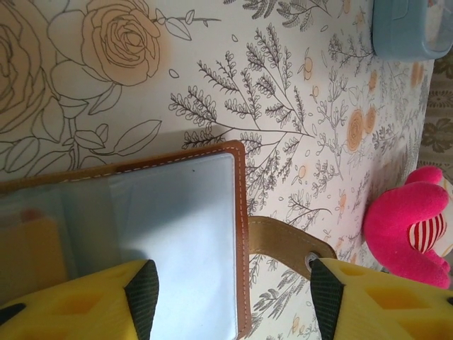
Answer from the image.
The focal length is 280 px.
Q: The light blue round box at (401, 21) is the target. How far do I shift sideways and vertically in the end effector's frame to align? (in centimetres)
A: 13.5 right, 8.4 up
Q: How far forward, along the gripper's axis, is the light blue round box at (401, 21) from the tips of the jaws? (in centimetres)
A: 17.9
